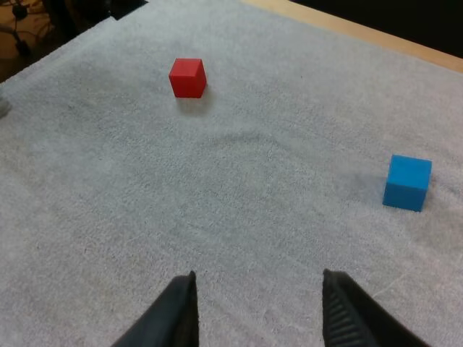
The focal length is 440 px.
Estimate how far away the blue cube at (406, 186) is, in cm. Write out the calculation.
Actual size ≈ 5.5 cm
Opposite edges: (402, 208), (412, 157)
Size in the image = √((412 − 402)² + (208 − 157)²) = 52 px
Depth = focal length × actual size / size in the image = 440 × 5.5 / 52 = 46.5 cm
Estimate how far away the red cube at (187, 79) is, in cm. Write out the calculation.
Actual size ≈ 5.3 cm
Opposite edges: (187, 58), (187, 97)
Size in the image = 97 − 58 = 39 px
Depth = focal length × actual size / size in the image = 440 × 5.3 / 39 = 59.8 cm
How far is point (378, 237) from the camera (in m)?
0.455
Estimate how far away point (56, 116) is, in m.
0.648
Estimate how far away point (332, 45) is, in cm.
66.2
